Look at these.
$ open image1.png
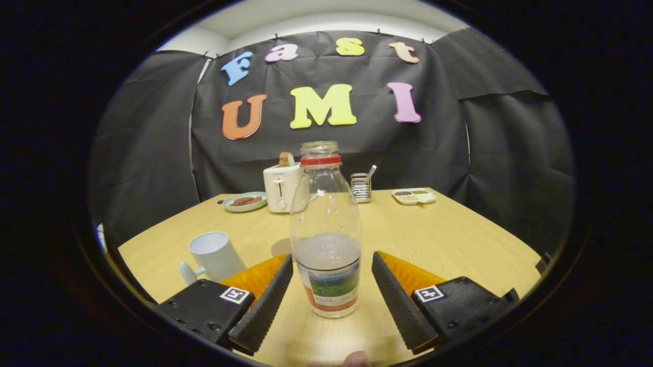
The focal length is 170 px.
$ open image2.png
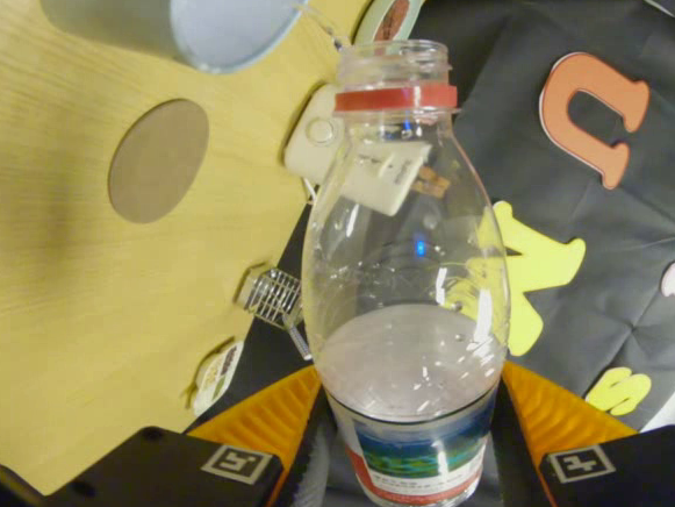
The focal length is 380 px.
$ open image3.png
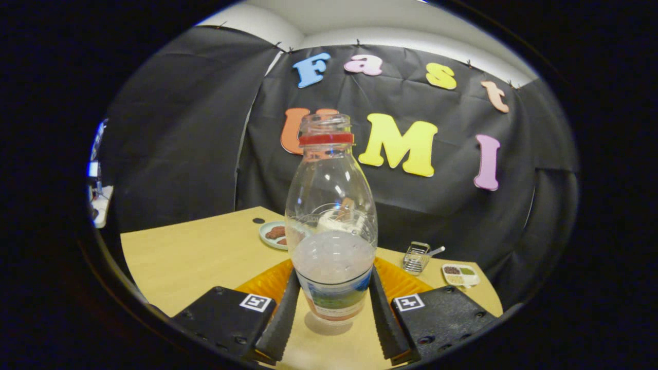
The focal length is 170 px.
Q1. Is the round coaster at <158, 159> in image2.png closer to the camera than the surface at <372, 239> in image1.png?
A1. Yes.

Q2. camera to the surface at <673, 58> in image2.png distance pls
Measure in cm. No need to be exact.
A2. 58 centimeters.

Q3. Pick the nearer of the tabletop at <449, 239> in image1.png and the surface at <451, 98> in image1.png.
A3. The tabletop at <449, 239> in image1.png.

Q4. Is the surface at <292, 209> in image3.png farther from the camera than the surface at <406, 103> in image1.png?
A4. No.

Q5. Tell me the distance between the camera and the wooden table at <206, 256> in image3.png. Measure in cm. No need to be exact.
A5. 35 centimeters.

